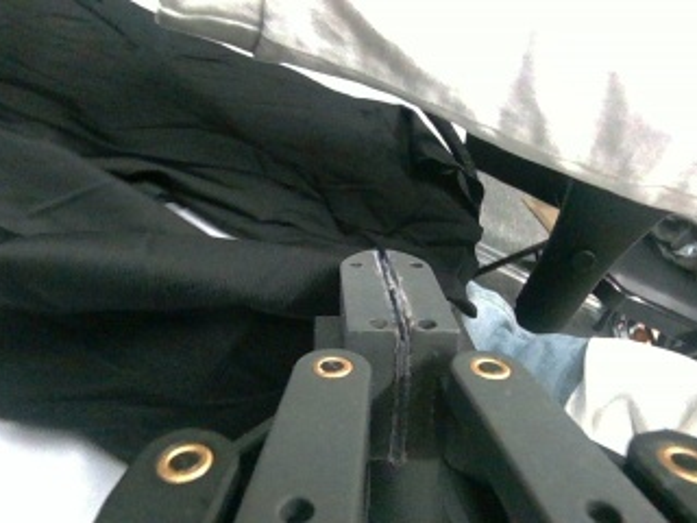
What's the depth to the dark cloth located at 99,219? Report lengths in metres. 0.196 m.
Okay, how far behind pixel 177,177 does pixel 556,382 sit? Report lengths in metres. 0.130 m.
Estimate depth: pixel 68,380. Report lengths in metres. 0.144 m.
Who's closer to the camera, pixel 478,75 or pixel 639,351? Pixel 478,75.
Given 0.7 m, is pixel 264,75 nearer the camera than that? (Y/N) Y.
